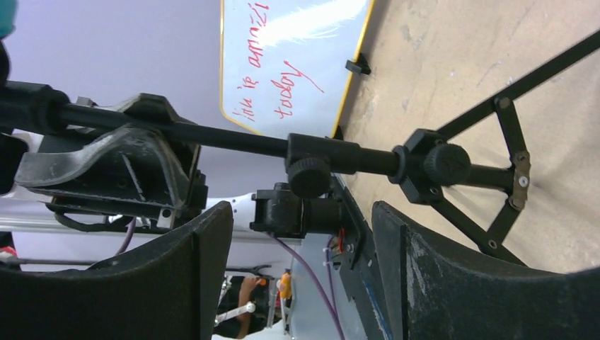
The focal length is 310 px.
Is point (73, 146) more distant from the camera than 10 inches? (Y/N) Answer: N
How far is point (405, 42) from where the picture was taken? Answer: It's about 15 inches away.
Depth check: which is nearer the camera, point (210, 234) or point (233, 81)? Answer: Point (210, 234) sits closer.
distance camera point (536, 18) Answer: It's 8 inches away.
